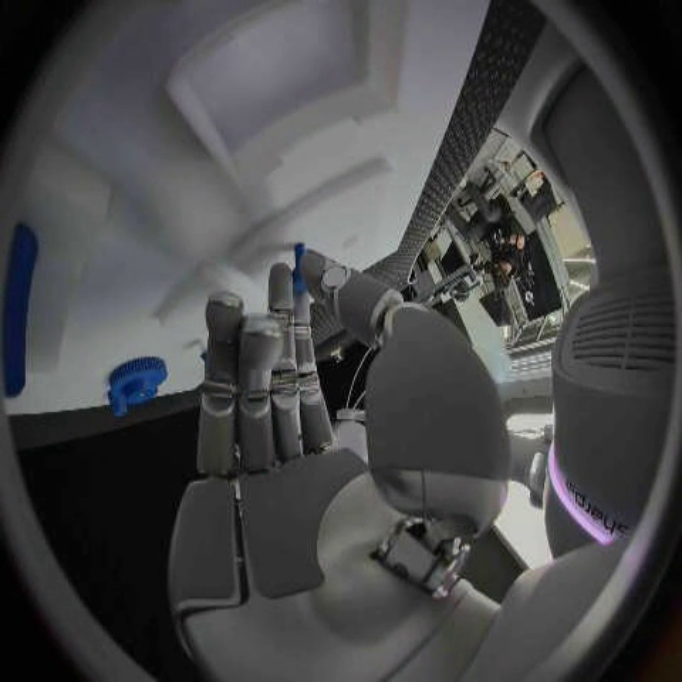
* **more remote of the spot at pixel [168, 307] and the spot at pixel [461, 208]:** spot at pixel [461, 208]
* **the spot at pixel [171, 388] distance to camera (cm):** 21
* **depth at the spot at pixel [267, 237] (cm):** 11
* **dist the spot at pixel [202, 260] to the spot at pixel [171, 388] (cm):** 22
